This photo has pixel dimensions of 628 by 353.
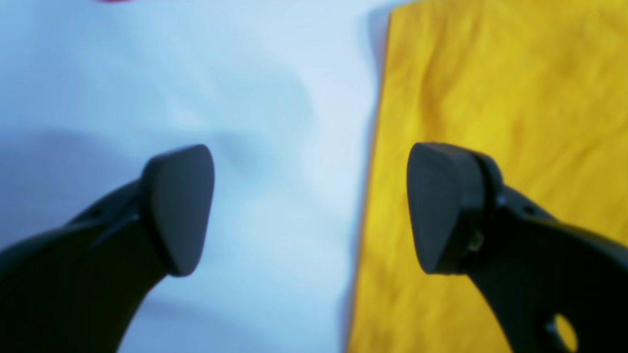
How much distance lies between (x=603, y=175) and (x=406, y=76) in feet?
0.413

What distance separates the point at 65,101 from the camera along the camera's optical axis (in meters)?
0.219

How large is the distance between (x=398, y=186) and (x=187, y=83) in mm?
157

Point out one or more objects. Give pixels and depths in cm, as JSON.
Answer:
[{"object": "cloth", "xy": [516, 89], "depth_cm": 17.7}]

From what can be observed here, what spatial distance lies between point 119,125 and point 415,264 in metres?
0.222

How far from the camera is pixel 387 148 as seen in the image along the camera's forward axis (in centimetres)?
19.0

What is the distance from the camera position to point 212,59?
209mm

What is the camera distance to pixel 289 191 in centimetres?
20.3

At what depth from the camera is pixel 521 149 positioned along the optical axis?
177mm

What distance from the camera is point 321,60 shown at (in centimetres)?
19.7

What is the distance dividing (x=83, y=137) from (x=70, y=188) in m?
0.038

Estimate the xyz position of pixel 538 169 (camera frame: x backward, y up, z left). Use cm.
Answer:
(-17.6, 0.4, -13.1)

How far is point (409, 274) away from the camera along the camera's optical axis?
0.189m

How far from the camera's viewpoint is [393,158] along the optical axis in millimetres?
189

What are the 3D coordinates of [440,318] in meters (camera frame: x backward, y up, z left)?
(-0.187, -0.089, -0.079)
